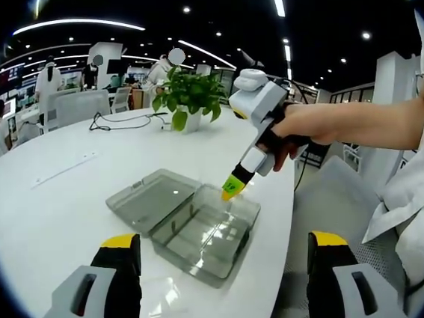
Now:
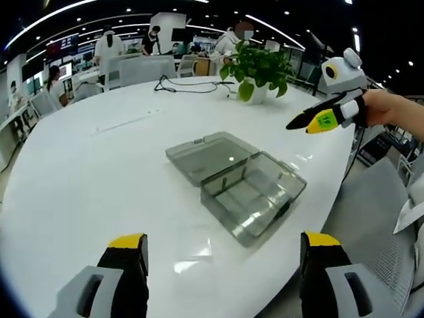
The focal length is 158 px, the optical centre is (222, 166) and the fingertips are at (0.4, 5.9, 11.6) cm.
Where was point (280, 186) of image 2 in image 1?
[232, 216]
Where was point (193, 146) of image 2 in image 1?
[133, 191]
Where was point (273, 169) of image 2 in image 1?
[220, 199]
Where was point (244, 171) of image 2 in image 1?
[192, 209]
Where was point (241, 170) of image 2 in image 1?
[189, 208]
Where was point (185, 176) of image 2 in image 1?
[131, 227]
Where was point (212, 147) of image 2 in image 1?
[153, 188]
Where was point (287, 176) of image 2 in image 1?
[237, 203]
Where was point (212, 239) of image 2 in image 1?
[179, 286]
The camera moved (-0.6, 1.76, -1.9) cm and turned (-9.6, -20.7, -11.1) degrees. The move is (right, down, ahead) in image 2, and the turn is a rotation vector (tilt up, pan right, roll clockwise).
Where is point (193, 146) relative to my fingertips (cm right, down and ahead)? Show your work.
Same point in image 1: (133, 191)
Lens distortion: too large to triangulate
Estimated depth ≈ 33.2 cm
Right of the camera ≈ -6.3 cm
Down from the camera ≈ -4.2 cm
From the fingertips = (right, down, depth) - fingertips = (-6.3, -4.2, 33.2) - (0.4, 5.9, 11.6) = (-6.7, -10.1, 21.6) cm
Would closing now pinch that exact spot? no
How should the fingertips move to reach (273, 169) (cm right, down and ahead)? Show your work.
Same point in image 1: (220, 199)
Lens distortion: small
Corrected for the turn = (220, 199) rotated by (9.6, 20.7, 11.1) degrees = (274, 178)
Disparity in y = 178 - 169 = 9 px, too small to triangulate
Estimated depth ≈ 30.8 cm
Right of the camera ≈ 10.3 cm
Down from the camera ≈ 0.7 cm
From the fingertips = (right, down, depth) - fingertips = (10.3, 0.7, 30.8) - (0.4, 5.9, 11.6) = (9.9, -5.2, 19.2) cm
Would closing now pinch that exact spot? no
